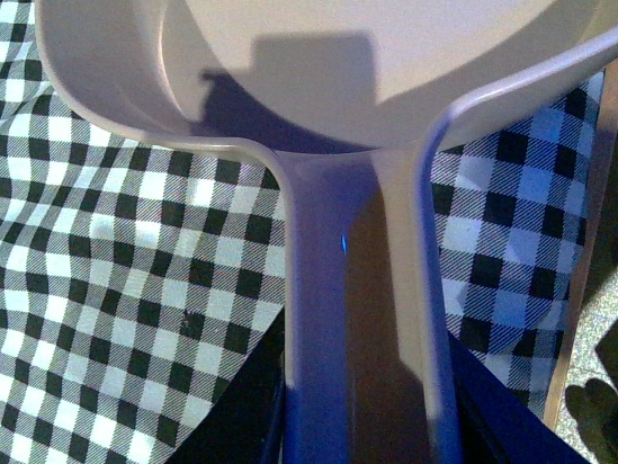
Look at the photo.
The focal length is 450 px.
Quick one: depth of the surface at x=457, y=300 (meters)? Around 0.148 m.
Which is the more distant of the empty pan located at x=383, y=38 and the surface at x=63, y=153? That's the surface at x=63, y=153.
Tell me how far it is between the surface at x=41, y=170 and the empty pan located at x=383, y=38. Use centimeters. roughly 16.6 cm
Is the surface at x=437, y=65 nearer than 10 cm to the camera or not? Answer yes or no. No.
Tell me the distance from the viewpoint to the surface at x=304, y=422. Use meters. 0.076 m or so.
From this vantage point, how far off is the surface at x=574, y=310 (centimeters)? Roughly 16.3 cm from the viewpoint.
